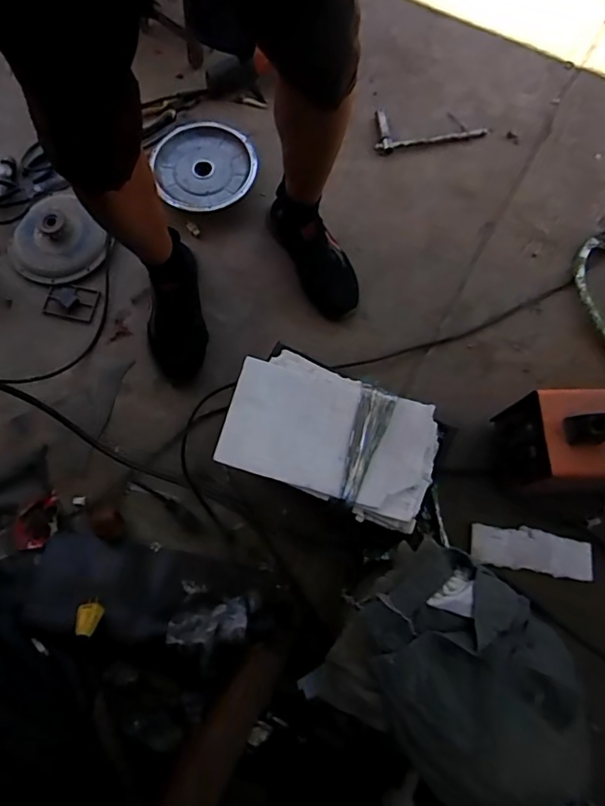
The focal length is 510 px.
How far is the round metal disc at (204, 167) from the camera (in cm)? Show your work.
Opposite edges: (150, 165), (258, 165)
Actual size ≈ 22.4 cm
Size in the image = 258 − 150 = 108 px
Depth = focal length × actual size ÷ size in the image = 510 × 22.4 ÷ 108 = 105.8 cm
